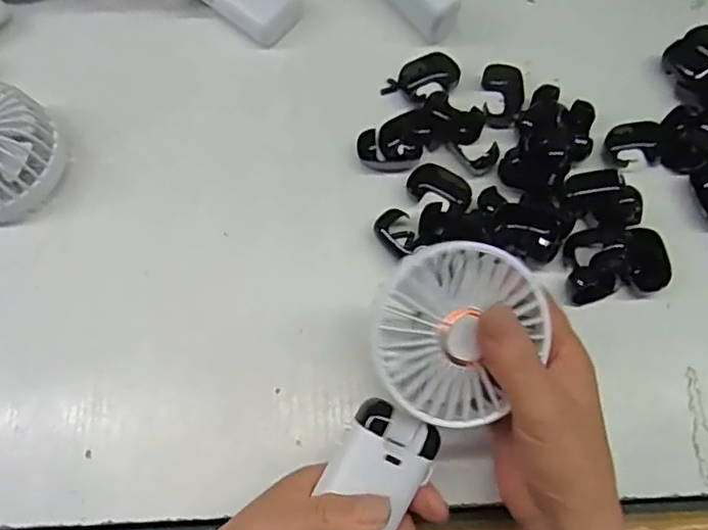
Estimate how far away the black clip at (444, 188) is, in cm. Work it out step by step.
Opposite edges: (407, 179), (472, 193)
Actual span ≈ 4.4 cm
Span in pixels = sqrt((472 - 407)^2 + (193 - 179)^2) = 66 px
Focal length ≈ 620 px
Distance = focal length * actual span / span in pixels = 620 * 4.4 / 66 = 41.3 cm
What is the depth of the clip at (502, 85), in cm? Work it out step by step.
Opposite edges: (500, 63), (505, 128)
Actual span ≈ 4.5 cm
Span in pixels = sqrt((505 - 500)^2 + (128 - 63)^2) = 65 px
Distance = focal length * actual span / span in pixels = 620 * 4.5 / 65 = 42.9 cm
